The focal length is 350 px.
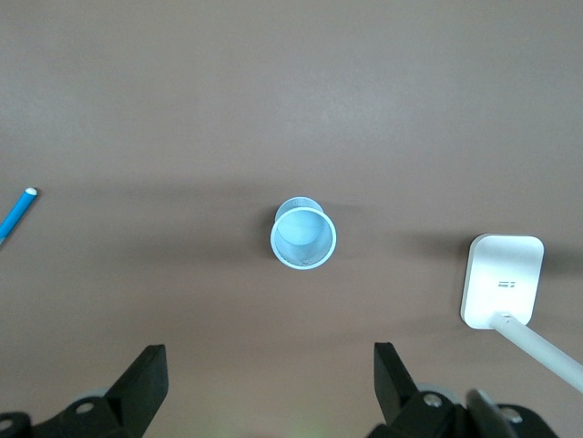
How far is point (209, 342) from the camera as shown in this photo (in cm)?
62.3

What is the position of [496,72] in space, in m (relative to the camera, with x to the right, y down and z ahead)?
(0.309, -0.226, 0.533)

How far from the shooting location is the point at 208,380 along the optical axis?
0.641m

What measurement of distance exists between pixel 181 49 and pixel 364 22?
27.3cm

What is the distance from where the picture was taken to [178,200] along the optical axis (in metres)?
0.567

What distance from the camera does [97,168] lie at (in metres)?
0.553

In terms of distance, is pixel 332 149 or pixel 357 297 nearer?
pixel 332 149

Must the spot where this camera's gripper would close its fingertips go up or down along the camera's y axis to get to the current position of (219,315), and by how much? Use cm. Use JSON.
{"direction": "down", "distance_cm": 10.5}

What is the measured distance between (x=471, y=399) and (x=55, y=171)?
627mm

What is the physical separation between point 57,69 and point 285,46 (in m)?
0.341

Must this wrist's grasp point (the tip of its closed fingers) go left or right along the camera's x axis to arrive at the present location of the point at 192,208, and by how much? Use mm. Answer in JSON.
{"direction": "left", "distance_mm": 153}

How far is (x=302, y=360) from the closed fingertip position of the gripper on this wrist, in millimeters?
510

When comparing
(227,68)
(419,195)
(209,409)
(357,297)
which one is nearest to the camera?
(227,68)

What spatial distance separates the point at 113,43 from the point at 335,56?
0.329m

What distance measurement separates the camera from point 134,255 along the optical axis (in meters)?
0.586

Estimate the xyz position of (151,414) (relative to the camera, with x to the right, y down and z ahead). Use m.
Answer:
(-0.053, 0.072, 0.130)

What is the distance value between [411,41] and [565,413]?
739mm

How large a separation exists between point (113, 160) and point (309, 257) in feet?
1.123

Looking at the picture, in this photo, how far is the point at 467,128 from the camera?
0.551 m

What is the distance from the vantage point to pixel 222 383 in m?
0.642

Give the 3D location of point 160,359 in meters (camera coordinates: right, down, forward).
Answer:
(-0.054, 0.057, 0.143)

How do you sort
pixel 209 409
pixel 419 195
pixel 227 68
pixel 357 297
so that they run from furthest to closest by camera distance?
pixel 209 409 → pixel 357 297 → pixel 419 195 → pixel 227 68

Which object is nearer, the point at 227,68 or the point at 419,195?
the point at 227,68

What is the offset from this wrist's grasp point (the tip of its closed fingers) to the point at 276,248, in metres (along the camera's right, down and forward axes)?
(-0.013, -0.021, 0.326)

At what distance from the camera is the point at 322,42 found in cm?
52.0

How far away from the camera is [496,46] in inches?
20.68

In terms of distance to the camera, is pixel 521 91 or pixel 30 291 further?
pixel 30 291
